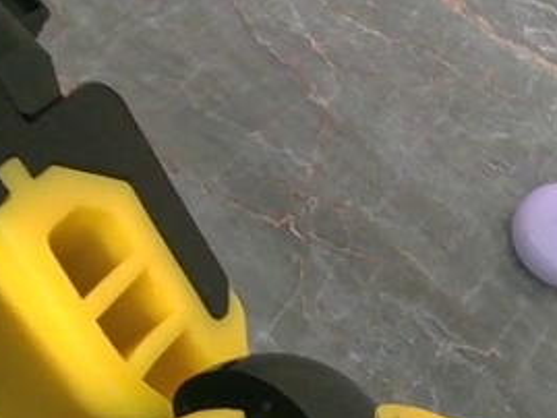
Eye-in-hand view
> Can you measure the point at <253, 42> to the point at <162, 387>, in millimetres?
308 millimetres
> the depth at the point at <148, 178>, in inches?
4.4 inches
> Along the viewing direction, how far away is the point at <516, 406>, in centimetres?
34.5 centimetres
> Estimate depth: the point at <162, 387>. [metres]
0.116 metres
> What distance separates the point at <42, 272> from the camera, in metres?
0.101 metres
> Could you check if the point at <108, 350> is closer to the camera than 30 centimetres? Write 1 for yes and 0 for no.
1
